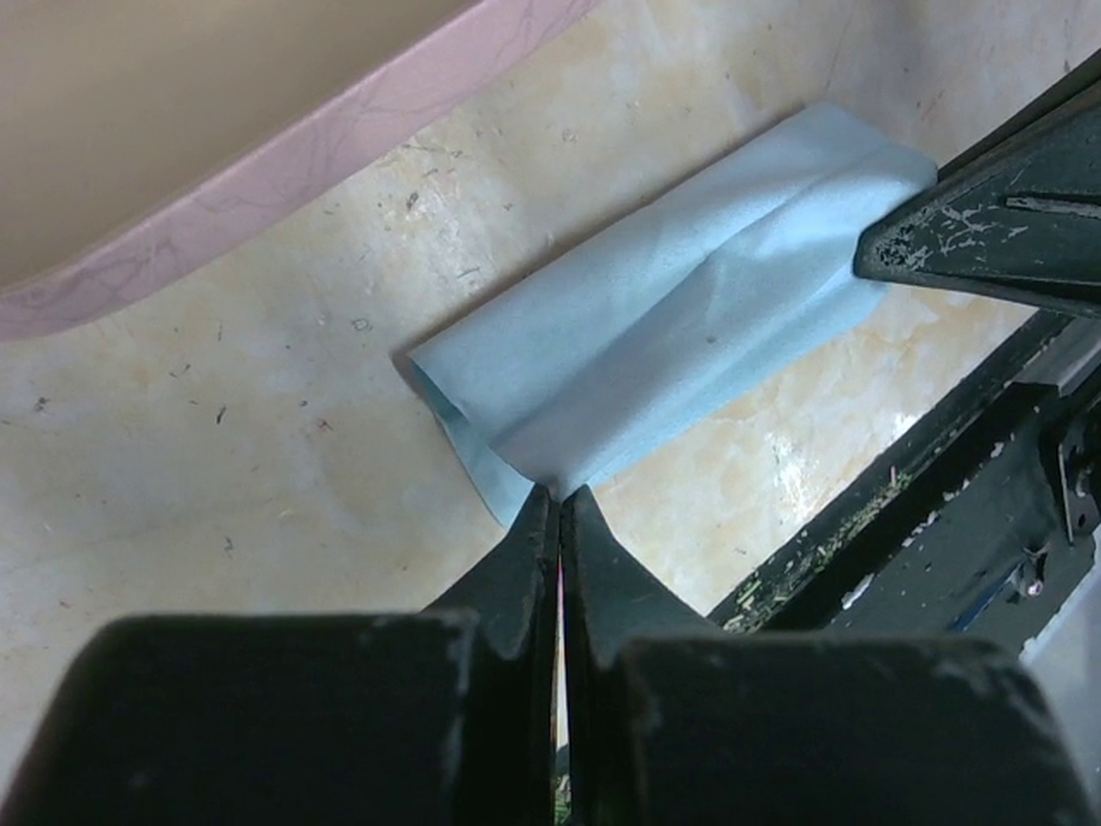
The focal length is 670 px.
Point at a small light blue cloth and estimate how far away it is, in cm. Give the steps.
Location: (716, 284)
Edges: (455, 447), (924, 156)
Apparent span = sqrt((924 - 455)**2 + (447 - 156)**2) = 552 px
Physical span ~ 13.9 cm
Distance = focal length * physical span / apparent span = 670 * 13.9 / 552 = 16.9 cm
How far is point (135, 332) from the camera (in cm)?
12.2
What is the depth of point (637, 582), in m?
0.091
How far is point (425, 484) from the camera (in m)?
0.157
